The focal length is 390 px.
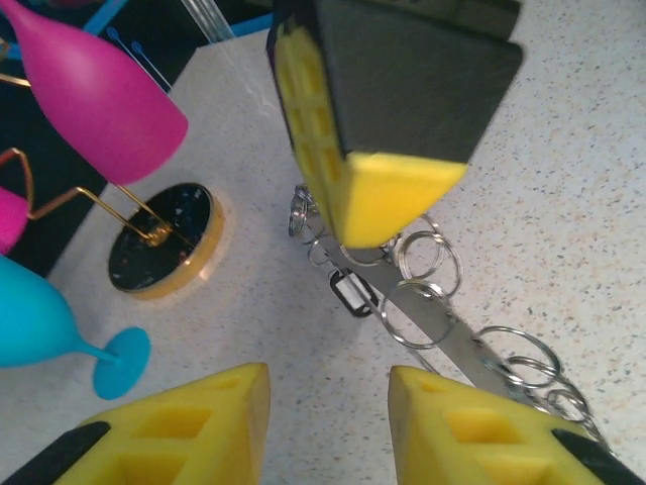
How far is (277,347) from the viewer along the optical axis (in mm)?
342

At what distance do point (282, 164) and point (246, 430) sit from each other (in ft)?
1.385

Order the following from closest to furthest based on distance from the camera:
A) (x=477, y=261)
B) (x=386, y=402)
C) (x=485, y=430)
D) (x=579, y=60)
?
(x=485, y=430)
(x=386, y=402)
(x=477, y=261)
(x=579, y=60)

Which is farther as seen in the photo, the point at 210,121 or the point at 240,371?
the point at 210,121

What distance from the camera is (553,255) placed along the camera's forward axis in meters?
0.288

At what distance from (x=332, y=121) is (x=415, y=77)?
0.022 meters

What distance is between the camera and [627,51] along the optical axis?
0.357 m

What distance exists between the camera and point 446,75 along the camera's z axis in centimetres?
9.4

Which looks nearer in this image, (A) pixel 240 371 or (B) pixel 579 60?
(A) pixel 240 371

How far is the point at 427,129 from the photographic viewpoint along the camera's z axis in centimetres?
9.7

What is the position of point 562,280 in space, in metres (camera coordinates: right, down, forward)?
(0.170, 0.027, 0.276)

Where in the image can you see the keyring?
(430,309)

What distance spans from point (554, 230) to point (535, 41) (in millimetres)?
237

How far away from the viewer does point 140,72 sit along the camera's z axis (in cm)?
28.9

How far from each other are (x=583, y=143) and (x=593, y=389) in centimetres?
20.0

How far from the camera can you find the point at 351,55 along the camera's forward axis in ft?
0.279

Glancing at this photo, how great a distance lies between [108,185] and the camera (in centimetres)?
62.3

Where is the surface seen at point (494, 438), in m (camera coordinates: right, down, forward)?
(0.030, 0.035, 0.069)
